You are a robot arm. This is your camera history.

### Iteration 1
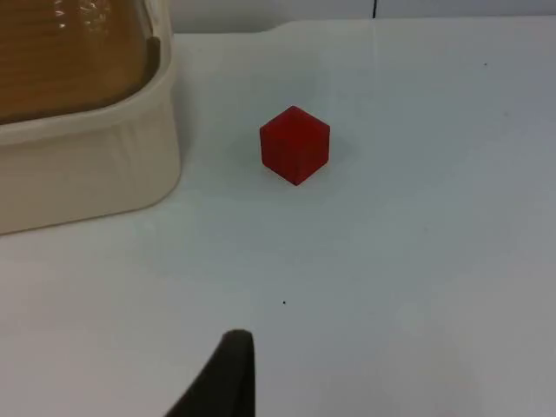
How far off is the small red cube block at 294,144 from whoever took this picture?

about 496 millimeters

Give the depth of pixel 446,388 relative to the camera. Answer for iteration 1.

about 389 millimeters

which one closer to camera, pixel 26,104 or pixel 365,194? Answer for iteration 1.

pixel 26,104


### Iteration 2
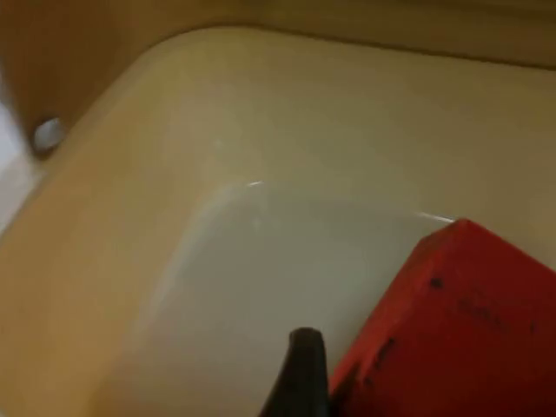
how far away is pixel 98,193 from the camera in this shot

about 282 millimeters

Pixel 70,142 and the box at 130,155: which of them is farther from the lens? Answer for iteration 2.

the box at 130,155


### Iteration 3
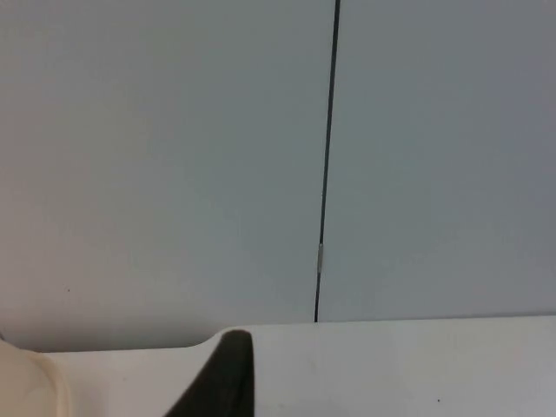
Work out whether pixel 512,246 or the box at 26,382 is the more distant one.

pixel 512,246

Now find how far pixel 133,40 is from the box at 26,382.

about 284 millimeters

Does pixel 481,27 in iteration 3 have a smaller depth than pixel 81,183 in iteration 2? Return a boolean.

false

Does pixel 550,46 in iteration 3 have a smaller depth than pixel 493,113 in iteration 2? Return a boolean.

false

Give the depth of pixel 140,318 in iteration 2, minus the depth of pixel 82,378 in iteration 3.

-295 millimeters

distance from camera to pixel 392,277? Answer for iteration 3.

about 626 millimeters

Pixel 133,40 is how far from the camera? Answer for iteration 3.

about 418 millimeters

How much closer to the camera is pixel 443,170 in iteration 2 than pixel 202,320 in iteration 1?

113 millimeters

